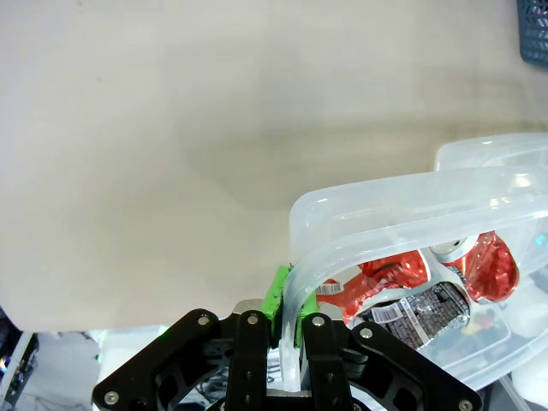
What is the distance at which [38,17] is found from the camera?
0.215 m

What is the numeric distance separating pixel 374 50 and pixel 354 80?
0.042m

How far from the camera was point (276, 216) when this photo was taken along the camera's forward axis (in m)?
0.361

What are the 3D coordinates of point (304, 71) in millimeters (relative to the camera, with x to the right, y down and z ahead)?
(31, -140, 292)

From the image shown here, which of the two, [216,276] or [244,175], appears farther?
[216,276]

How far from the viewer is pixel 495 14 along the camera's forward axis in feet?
0.902

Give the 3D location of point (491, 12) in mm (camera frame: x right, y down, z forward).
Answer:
(287, -261, 273)

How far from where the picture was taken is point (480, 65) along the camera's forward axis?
0.306m

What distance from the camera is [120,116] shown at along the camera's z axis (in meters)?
0.284

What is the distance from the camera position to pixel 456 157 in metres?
0.357

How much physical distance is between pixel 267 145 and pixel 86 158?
0.201 meters

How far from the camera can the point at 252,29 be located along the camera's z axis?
267 mm

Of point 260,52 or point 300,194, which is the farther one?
point 300,194

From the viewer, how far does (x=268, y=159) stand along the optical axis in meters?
0.329

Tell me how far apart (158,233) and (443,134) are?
1.217 ft

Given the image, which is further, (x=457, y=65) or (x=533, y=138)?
(x=533, y=138)

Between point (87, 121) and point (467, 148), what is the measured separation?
0.464 m

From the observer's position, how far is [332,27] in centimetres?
27.5

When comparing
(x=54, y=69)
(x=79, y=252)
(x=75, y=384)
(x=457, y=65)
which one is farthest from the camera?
(x=75, y=384)

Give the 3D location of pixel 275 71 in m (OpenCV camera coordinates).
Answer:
(0.001, -0.138, 0.289)

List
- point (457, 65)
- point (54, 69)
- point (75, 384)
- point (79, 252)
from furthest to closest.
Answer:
1. point (75, 384)
2. point (79, 252)
3. point (457, 65)
4. point (54, 69)

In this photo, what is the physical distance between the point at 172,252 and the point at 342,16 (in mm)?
329

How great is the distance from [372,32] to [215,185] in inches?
9.40
